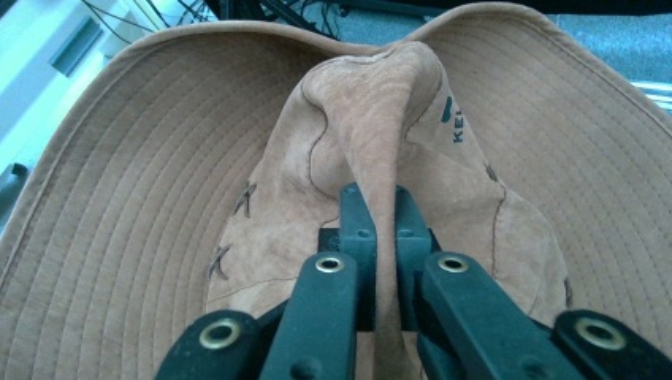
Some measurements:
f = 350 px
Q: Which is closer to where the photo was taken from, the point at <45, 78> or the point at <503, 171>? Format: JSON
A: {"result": "point at <503, 171>"}
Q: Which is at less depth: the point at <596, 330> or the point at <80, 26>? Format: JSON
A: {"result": "point at <596, 330>"}
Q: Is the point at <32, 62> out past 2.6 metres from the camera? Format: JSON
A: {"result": false}
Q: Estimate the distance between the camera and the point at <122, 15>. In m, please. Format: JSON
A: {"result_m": 1.214}
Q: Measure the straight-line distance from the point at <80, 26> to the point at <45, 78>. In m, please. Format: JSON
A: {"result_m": 0.203}
